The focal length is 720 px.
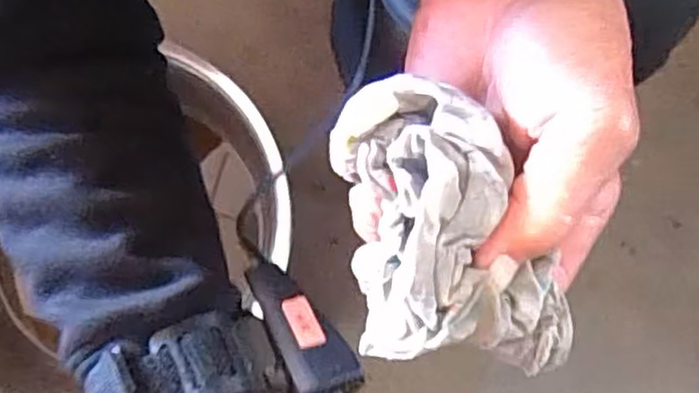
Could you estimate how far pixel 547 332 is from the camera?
251mm

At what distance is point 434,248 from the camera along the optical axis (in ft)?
0.708

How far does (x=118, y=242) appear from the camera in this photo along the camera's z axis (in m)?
0.294

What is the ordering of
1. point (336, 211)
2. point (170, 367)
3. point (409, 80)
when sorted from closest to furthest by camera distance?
point (409, 80) → point (170, 367) → point (336, 211)

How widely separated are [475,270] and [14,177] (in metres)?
0.193

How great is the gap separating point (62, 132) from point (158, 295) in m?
0.078

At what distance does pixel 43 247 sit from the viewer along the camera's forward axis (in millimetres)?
296

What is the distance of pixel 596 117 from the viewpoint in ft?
0.711

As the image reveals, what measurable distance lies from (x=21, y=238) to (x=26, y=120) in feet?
0.158

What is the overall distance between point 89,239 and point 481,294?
6.40 inches

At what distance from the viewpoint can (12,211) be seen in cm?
29.9

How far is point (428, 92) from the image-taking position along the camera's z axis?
0.230 m

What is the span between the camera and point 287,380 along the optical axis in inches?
12.05

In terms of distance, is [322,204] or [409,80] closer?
[409,80]

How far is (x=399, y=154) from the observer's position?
23.2 centimetres

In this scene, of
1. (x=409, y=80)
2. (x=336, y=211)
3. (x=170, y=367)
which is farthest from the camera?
(x=336, y=211)

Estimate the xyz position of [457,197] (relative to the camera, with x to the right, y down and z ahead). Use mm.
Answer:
(33, 0, 217)

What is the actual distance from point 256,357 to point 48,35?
15.8 centimetres

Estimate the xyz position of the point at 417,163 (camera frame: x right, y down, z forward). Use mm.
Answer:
(23, -11, 238)

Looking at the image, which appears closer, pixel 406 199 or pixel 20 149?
pixel 406 199

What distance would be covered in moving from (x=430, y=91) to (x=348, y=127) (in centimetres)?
3.2

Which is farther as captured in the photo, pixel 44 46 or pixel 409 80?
pixel 44 46

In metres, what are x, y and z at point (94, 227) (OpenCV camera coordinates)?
(-0.104, 0.013, 0.295)
